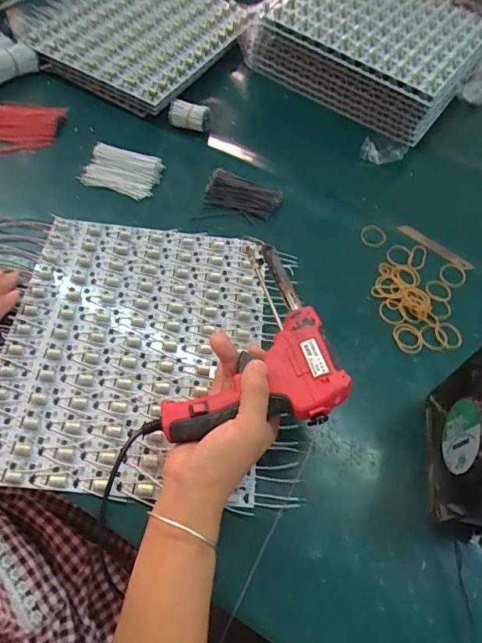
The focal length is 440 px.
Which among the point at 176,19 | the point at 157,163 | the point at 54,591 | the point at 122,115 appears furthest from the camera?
the point at 176,19

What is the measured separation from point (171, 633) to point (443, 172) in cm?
60.2

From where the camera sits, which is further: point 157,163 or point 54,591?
point 157,163

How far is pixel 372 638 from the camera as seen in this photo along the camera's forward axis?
1.085 feet

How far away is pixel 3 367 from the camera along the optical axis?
0.41 m

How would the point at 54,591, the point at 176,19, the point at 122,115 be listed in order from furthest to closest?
1. the point at 176,19
2. the point at 122,115
3. the point at 54,591

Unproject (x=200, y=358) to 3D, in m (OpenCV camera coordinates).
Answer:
(-0.040, 0.036, 0.435)

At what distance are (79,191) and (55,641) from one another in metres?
0.47

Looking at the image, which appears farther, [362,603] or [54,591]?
[54,591]

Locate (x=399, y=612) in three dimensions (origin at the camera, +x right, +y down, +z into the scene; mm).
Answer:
(122, 223, 342)

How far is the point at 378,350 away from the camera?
466 millimetres

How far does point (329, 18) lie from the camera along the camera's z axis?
64.9cm

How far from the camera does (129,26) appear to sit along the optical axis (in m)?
0.69

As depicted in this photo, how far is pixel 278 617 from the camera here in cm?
33.1

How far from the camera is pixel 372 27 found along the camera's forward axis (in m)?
0.66

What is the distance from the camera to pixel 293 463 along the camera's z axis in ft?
1.27

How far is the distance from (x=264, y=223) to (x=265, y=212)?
0.02 m

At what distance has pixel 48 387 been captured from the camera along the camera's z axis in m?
0.40

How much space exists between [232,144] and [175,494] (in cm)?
46.0

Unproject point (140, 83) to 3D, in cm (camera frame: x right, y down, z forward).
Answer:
(-13.9, -32.9, 61.6)

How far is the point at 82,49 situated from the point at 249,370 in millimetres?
569

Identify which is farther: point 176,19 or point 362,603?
point 176,19

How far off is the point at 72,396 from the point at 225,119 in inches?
17.40
